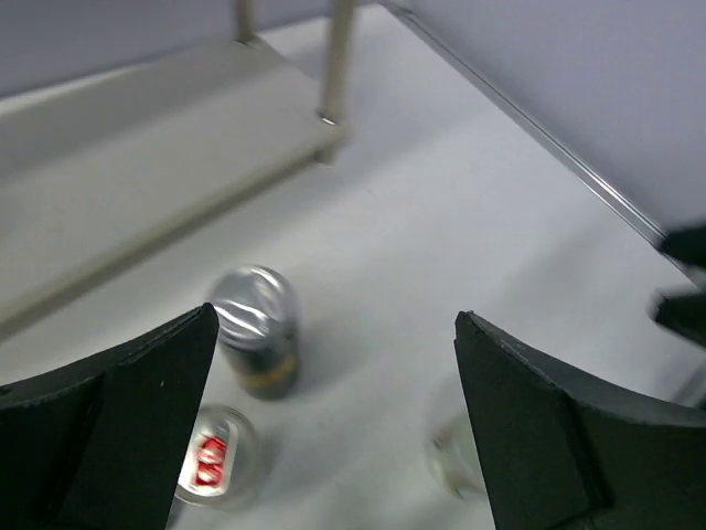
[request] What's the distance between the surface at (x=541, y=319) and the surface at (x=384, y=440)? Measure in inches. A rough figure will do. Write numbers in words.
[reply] eight inches
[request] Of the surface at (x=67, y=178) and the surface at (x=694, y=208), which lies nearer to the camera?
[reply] the surface at (x=67, y=178)
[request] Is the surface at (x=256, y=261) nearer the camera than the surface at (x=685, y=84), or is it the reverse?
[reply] the surface at (x=256, y=261)
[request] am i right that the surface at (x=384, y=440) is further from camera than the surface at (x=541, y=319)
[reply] no
